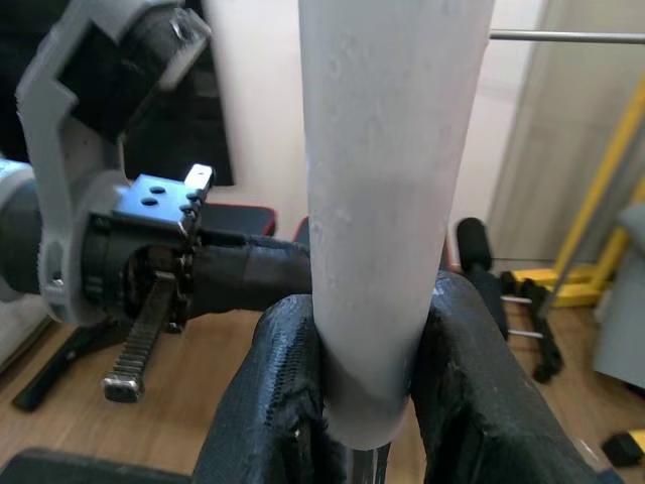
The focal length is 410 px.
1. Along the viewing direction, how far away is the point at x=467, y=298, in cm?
around 8.1cm
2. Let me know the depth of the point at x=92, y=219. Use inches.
around 5.6in
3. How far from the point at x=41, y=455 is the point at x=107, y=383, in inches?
around 35.1in
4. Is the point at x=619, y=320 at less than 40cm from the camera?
no
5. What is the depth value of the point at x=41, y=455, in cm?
around 77.5cm
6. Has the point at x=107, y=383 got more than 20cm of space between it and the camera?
no
